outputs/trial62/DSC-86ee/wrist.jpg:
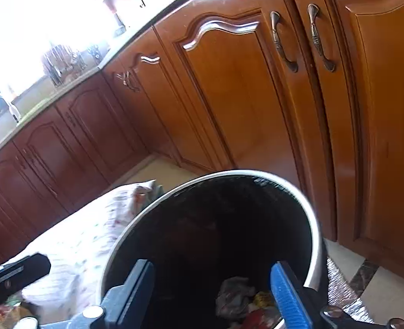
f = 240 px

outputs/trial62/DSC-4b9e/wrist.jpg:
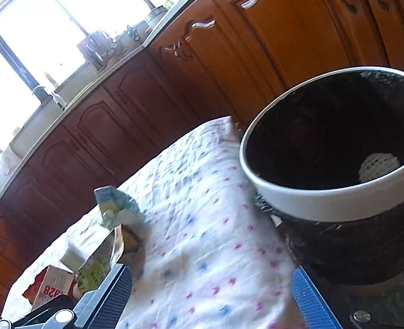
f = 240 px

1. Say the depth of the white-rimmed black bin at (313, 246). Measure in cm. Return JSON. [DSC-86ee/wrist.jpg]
{"estimate_cm": 13.6}
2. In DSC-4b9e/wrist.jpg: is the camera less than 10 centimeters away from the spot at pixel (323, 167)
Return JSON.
{"estimate": false}
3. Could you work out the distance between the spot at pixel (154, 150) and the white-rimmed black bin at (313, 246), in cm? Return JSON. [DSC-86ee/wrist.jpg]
{"estimate_cm": 147.4}
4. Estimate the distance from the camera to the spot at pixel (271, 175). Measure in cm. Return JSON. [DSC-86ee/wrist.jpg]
{"estimate_cm": 21.1}
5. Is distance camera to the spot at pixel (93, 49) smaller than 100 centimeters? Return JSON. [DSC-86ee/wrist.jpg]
{"estimate": false}
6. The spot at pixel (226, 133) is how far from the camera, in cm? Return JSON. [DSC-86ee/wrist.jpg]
{"estimate_cm": 71.2}
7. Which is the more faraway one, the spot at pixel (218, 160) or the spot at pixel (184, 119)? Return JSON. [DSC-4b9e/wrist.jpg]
{"estimate": "spot at pixel (184, 119)"}
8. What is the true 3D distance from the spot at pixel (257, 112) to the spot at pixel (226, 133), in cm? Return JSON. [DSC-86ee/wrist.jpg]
{"estimate_cm": 18.6}
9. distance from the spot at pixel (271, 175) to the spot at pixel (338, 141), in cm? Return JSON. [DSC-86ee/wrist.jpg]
{"estimate_cm": 26.8}
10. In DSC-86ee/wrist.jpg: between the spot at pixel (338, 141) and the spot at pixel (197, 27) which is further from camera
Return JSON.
{"estimate": "spot at pixel (197, 27)"}
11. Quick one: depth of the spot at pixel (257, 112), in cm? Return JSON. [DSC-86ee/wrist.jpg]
{"estimate_cm": 53.7}
